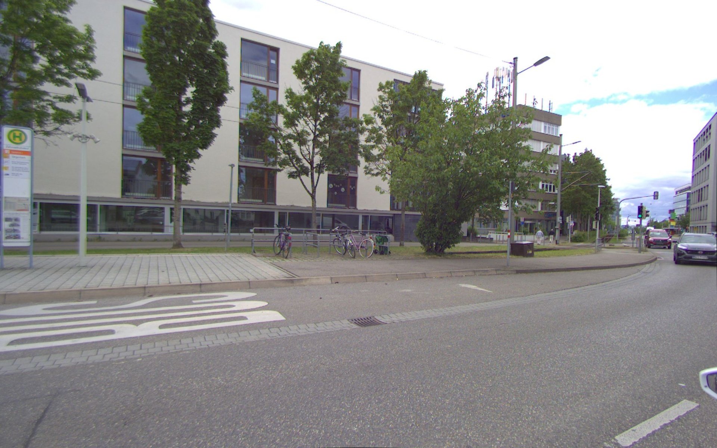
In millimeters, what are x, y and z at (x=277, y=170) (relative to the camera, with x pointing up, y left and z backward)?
(3749, 5866, -25694)

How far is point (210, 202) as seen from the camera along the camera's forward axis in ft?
73.3

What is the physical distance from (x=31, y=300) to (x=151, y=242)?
13279 mm

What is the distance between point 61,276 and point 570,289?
11.8m

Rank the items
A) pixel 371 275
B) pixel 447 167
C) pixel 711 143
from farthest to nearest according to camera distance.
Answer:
pixel 711 143 > pixel 447 167 > pixel 371 275

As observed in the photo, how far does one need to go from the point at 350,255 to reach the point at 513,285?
5.69m

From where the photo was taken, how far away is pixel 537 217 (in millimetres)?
65138

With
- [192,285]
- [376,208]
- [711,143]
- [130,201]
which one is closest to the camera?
[192,285]

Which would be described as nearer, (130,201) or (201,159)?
(130,201)

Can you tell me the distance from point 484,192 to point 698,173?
82.2m

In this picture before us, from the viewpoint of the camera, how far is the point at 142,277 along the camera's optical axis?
7742 millimetres

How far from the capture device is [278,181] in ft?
84.7

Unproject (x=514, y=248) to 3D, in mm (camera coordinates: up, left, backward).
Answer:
(-1019, -7481, -18020)

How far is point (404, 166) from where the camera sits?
13686 millimetres

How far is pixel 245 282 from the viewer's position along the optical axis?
8.05m

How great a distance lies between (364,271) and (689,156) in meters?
98.0

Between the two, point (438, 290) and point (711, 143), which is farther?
point (711, 143)

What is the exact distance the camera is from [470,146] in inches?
557

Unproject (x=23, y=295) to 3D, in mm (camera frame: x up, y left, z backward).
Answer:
(-1110, 5712, -6217)

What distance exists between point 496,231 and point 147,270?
56955mm

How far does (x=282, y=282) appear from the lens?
8.46 meters

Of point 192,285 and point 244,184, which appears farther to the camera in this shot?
point 244,184

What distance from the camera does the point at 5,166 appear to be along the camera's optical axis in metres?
8.20
